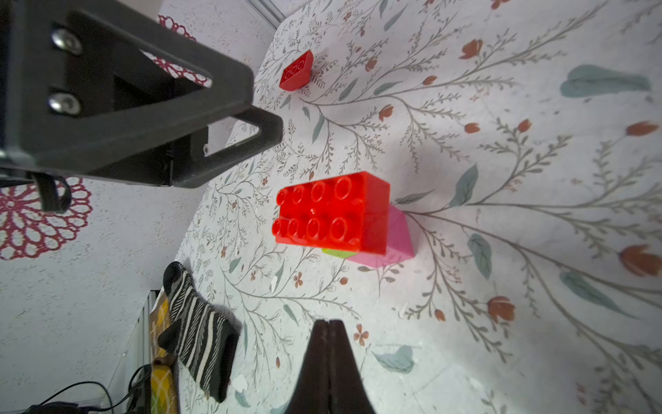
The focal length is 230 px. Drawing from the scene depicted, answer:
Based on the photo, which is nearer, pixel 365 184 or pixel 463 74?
pixel 365 184

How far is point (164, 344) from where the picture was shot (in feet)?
1.224

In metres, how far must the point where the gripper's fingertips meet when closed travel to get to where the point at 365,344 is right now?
0.082

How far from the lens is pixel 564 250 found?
0.355 feet

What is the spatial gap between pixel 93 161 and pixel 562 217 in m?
0.207

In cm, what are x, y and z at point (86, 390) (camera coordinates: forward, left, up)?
(57.2, 59.9, -43.4)

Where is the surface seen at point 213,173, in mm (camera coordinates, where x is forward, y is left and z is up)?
(156, 78, 19)

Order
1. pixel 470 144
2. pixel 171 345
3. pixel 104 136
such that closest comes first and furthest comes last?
pixel 104 136, pixel 470 144, pixel 171 345

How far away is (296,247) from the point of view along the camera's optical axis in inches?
9.68

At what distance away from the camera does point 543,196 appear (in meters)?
0.119

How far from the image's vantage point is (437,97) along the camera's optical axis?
0.183m

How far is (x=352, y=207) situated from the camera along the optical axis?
0.331 feet

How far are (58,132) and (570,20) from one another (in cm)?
25.3

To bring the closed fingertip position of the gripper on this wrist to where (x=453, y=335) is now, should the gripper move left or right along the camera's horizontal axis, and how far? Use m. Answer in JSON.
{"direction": "right", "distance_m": 0.068}

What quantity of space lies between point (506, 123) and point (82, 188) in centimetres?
71.4

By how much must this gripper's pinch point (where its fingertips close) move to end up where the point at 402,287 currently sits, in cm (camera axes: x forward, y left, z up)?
(6.0, -4.9, -0.2)

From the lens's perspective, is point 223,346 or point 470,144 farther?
point 223,346

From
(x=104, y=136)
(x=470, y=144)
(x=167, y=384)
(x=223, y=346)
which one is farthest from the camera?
(x=167, y=384)

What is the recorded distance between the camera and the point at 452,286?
0.135m

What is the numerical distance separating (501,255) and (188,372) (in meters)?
0.401

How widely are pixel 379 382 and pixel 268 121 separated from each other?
170 millimetres

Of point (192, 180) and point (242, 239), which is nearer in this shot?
point (192, 180)

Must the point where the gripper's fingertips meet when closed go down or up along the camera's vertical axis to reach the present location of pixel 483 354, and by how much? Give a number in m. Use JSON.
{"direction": "down", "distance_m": 0.021}

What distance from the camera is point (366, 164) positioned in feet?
0.701

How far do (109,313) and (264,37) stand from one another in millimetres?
757

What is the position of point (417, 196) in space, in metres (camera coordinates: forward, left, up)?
(0.168, -0.064, 0.004)

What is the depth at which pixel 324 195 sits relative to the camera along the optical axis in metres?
0.110
